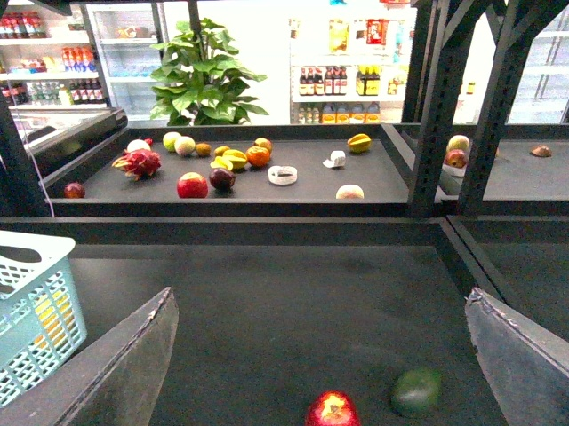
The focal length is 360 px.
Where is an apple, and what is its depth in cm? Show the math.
Position in the image: (332, 409)
Opposite edges: (309, 408), (355, 408)
Size in the image = 355 − 309 = 46 px
Actual size ≈ 5.9 cm
Distance = focal length × actual size ÷ size in the image = 360 × 5.9 ÷ 46 = 46.2 cm
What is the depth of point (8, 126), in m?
0.822
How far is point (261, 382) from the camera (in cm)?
56.5
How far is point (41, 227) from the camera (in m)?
0.890
